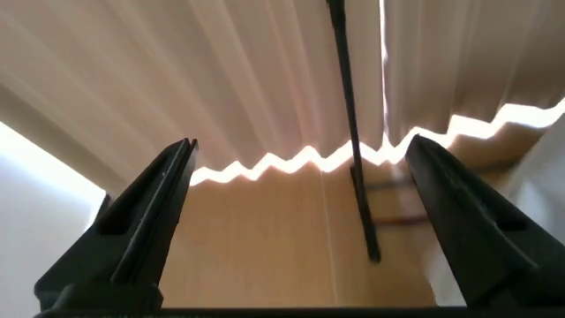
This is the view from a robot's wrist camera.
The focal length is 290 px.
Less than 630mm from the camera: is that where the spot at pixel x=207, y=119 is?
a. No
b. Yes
a. No

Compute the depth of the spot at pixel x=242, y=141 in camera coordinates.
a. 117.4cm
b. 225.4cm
a. 117.4cm

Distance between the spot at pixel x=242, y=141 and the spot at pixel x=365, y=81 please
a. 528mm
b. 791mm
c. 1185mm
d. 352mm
a. 528mm

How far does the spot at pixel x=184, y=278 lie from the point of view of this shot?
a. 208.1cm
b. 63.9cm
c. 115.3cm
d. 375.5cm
c. 115.3cm

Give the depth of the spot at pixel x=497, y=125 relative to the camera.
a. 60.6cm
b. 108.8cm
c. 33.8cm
b. 108.8cm

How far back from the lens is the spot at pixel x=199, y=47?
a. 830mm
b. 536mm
a. 830mm

